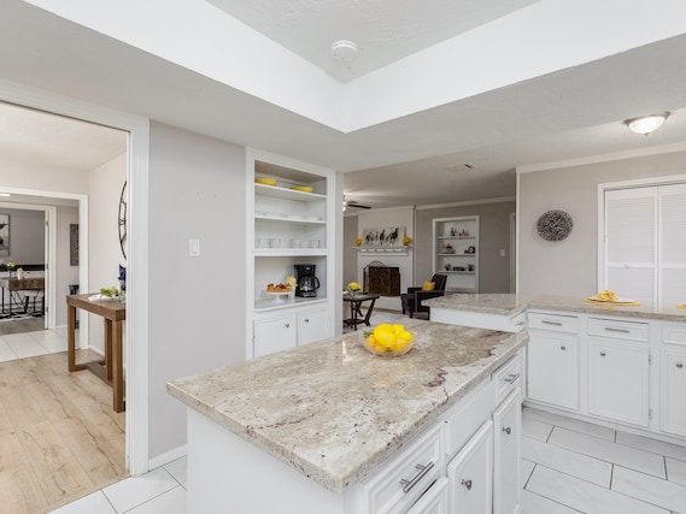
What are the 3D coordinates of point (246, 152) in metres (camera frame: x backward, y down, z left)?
(-2.76, -0.84, 0.77)

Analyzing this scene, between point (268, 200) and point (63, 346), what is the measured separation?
3878 mm

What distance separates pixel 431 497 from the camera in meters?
0.92

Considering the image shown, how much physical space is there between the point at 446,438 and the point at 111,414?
3.01 m

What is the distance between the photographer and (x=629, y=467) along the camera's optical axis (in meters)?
2.13

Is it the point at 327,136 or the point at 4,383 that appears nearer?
the point at 327,136

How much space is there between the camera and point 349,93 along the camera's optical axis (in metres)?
2.34

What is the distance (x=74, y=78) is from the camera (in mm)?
1663

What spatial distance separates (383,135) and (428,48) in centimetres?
62

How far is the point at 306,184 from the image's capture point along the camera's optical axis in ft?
12.5

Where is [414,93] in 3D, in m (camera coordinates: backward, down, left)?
(-2.01, -0.97, -0.42)

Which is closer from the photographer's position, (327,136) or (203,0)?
(203,0)

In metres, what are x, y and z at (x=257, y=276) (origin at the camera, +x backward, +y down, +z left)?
(-3.40, 0.19, 0.85)

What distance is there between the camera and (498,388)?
1.40 m

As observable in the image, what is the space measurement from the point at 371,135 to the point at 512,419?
193 centimetres

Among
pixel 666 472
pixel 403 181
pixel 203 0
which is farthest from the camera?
pixel 403 181

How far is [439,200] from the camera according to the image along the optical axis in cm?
731

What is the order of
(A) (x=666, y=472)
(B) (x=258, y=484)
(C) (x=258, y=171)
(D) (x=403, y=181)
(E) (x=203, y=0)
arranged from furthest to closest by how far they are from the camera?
(D) (x=403, y=181), (C) (x=258, y=171), (A) (x=666, y=472), (E) (x=203, y=0), (B) (x=258, y=484)

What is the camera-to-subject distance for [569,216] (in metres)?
4.10

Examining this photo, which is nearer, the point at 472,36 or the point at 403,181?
the point at 472,36

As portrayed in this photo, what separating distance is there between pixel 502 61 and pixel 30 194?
5441 millimetres

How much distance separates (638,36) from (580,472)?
237 centimetres

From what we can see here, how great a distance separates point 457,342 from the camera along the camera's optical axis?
5.21 ft
